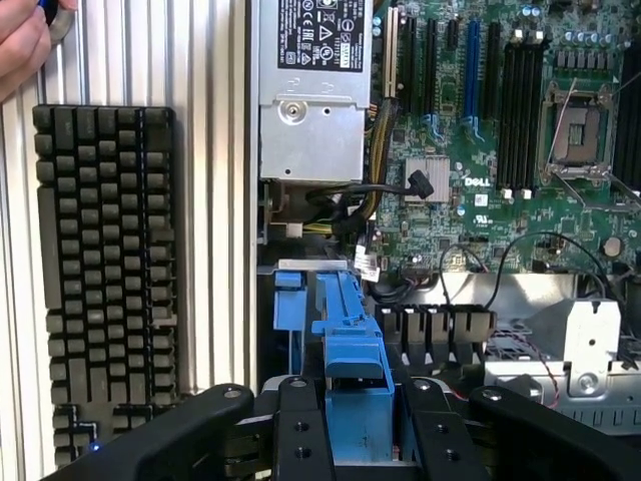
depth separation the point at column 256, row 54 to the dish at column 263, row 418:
Not in the image.
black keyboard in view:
True.
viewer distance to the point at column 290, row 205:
38.4cm.
